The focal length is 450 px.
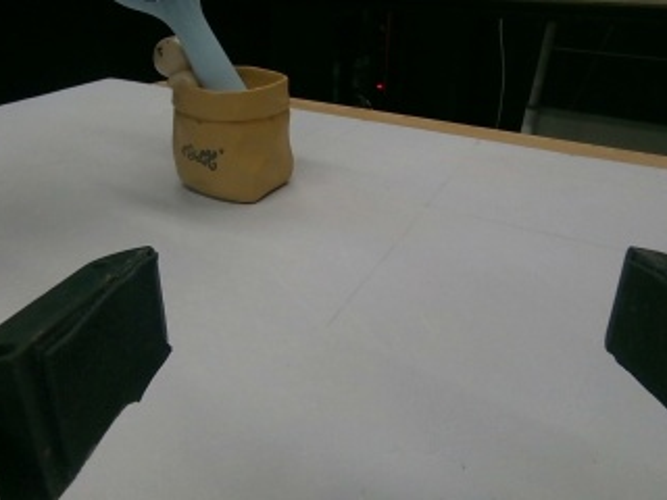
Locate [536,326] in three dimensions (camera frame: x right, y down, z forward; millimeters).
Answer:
(95, 35, 208)

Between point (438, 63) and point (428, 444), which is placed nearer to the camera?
point (428, 444)

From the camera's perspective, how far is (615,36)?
1.359m

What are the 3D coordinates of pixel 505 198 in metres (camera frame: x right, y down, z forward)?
(0.121, -0.036, 0.315)

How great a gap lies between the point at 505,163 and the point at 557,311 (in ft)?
0.619

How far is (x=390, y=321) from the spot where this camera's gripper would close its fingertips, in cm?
10.6

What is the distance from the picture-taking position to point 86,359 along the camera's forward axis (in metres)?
0.068

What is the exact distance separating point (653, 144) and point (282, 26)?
1.245 m

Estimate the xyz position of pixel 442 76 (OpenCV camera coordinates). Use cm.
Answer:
(40.9, -65.0, 167.3)

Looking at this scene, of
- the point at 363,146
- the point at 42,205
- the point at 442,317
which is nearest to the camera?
the point at 442,317

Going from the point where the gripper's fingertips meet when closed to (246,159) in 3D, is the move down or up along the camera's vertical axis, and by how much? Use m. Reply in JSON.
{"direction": "up", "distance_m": 0.066}

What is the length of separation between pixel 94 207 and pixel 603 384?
12.36 inches

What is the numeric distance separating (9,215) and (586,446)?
0.350m

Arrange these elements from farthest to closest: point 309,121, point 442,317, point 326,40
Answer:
point 326,40, point 309,121, point 442,317

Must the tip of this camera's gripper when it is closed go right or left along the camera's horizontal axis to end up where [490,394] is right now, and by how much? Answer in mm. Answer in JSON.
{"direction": "right", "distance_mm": 50}

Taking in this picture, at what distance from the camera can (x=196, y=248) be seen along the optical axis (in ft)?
0.880

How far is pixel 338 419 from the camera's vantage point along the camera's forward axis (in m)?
0.169

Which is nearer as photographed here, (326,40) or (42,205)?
(42,205)

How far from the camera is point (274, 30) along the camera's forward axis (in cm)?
140.2

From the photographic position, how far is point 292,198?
320 millimetres

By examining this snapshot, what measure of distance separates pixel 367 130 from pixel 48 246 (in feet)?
0.957

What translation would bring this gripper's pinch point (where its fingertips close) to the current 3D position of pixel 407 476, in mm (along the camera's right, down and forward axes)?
(12, 69, 38)

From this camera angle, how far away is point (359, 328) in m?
0.210

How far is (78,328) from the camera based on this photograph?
0.066m

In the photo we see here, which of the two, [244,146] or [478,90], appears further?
[478,90]

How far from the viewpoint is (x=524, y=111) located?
157.8 centimetres

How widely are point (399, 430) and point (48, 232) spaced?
0.246 metres
